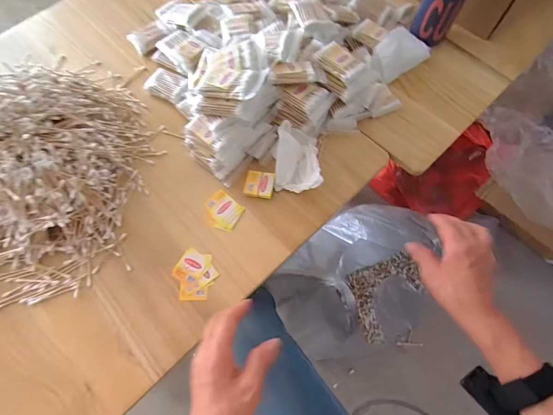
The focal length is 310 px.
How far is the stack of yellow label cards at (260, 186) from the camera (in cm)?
49.0
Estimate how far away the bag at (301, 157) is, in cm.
48.6
